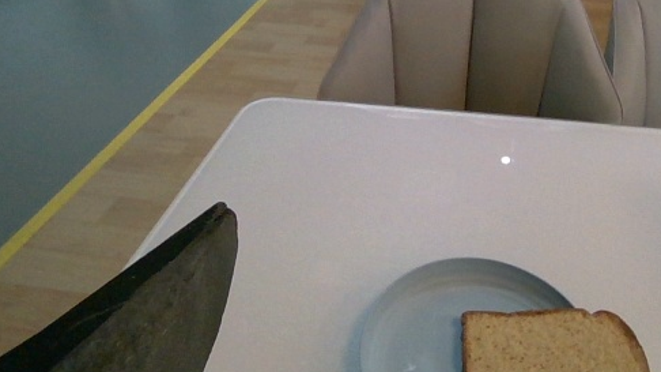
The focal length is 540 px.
With 80 mm more along my pointing direction, would I still be short of the bread at [563, 371]?
A: Yes
B: No
Answer: A: Yes
In the wrist camera image, what side-to-side and up-down translation aligns the tool tip with the bread at [563, 371]?
A: 111 mm left, 307 mm down
B: 111 mm left, 307 mm up
C: 111 mm right, 307 mm down
D: 111 mm right, 307 mm up
Answer: C: 111 mm right, 307 mm down
